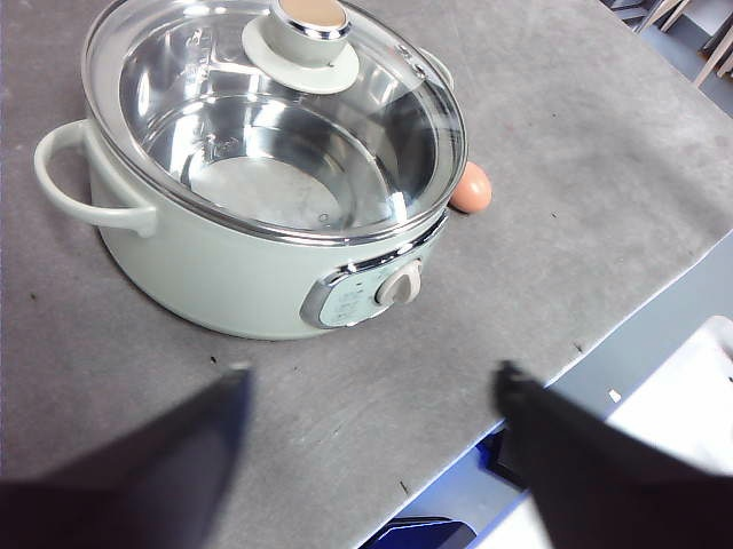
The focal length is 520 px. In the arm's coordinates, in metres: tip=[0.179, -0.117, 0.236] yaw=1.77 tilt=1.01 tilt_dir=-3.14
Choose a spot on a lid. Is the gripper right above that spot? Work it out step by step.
Lid: at (286, 119)
Where the gripper would land: (265, 537)
Error right in the image: about -0.025 m, after correcting for the viewing angle (in raw pixels, the point is right of the landing spot)
Error up in the image: about 0.310 m
Image right, in the arm's axes = (cos(yaw), sin(yaw)) = (cos(1.77), sin(1.77)) = (-0.198, 0.980)
Image up, in the arm's axes = (-sin(yaw), cos(yaw)) = (-0.980, -0.198)
Move = error right * image right + error up * image up = -0.025 * (-0.198, 0.980) + 0.310 * (-0.980, -0.198) = (-0.299, -0.086) m
Goal = tip + move = (0.179, -0.117) + (-0.299, -0.086) = (-0.120, -0.203) m
Distance to move = sqrt((-0.299)^2 + (-0.086)^2) = 0.311 m
Lined up (within 0.02 m)? 0.311 >= 0.02, so no
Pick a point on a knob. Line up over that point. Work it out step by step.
Knob: at (401, 288)
Where the gripper would land: (265, 537)
Error right in the image: about 0.062 m
Error up in the image: about 0.134 m
Image right, in the arm's axes = (cos(yaw), sin(yaw)) = (cos(1.77), sin(1.77)) = (-0.198, 0.980)
Image up, in the arm's axes = (-sin(yaw), cos(yaw)) = (-0.980, -0.198)
Move = error right * image right + error up * image up = 0.062 * (-0.198, 0.980) + 0.134 * (-0.980, -0.198) = (-0.144, 0.034) m
Goal = tip + move = (0.179, -0.117) + (-0.144, 0.034) = (0.035, -0.083) m
Distance to move = sqrt((-0.144)^2 + 0.034^2) = 0.148 m
Lined up before the move (within 0.02 m)? 0.148 >= 0.02, so no
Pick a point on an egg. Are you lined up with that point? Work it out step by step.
Egg: at (472, 195)
Where the gripper would land: (265, 537)
Error right in the image: about 0.164 m
Error up in the image: about 0.308 m
Image right, in the arm's axes = (cos(yaw), sin(yaw)) = (cos(1.77), sin(1.77)) = (-0.198, 0.980)
Image up, in the arm's axes = (-sin(yaw), cos(yaw)) = (-0.980, -0.198)
Move = error right * image right + error up * image up = 0.164 * (-0.198, 0.980) + 0.308 * (-0.980, -0.198) = (-0.334, 0.100) m
Goal = tip + move = (0.179, -0.117) + (-0.334, 0.100) = (-0.155, -0.017) m
Distance to move = sqrt((-0.334)^2 + 0.100^2) = 0.349 m
Lined up (within 0.02 m)? 0.349 >= 0.02, so no
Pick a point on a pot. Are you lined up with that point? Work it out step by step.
Pot: at (273, 145)
Where the gripper would land: (265, 537)
Error right in the image: about -0.032 m
Error up in the image: about 0.304 m
Image right, in the arm's axes = (cos(yaw), sin(yaw)) = (cos(1.77), sin(1.77)) = (-0.198, 0.980)
Image up, in the arm's axes = (-sin(yaw), cos(yaw)) = (-0.980, -0.198)
Move = error right * image right + error up * image up = -0.032 * (-0.198, 0.980) + 0.304 * (-0.980, -0.198) = (-0.292, -0.092) m
Goal = tip + move = (0.179, -0.117) + (-0.292, -0.092) = (-0.113, -0.209) m
Distance to move = sqrt((-0.292)^2 + (-0.092)^2) = 0.306 m
Lined up (within 0.02 m)? 0.306 >= 0.02, so no
